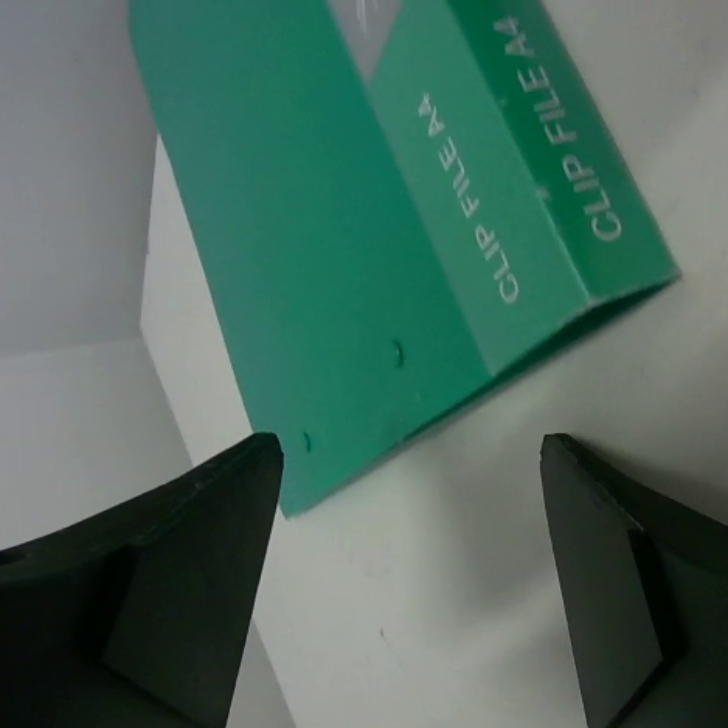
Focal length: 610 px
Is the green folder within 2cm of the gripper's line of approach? No.
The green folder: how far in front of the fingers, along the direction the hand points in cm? 2.7
